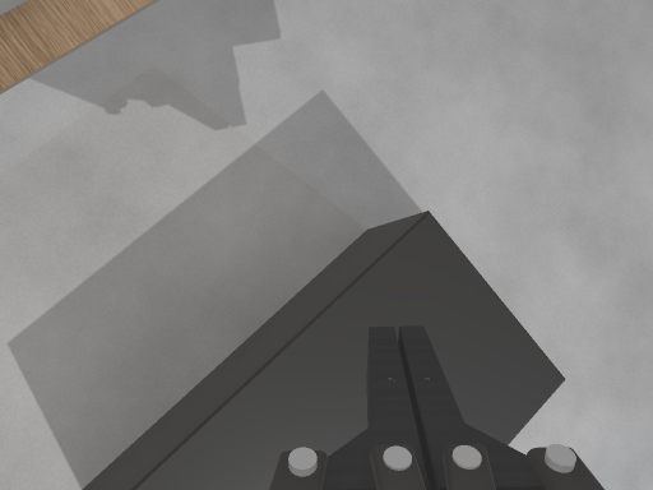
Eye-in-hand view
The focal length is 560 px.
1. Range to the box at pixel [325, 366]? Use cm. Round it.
Around 16 cm
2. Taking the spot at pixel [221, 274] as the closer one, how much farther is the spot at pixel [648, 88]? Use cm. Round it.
Around 6 cm
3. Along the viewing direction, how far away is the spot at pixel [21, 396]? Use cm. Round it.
Around 19 cm
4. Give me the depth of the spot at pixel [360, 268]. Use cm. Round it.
Around 17 cm
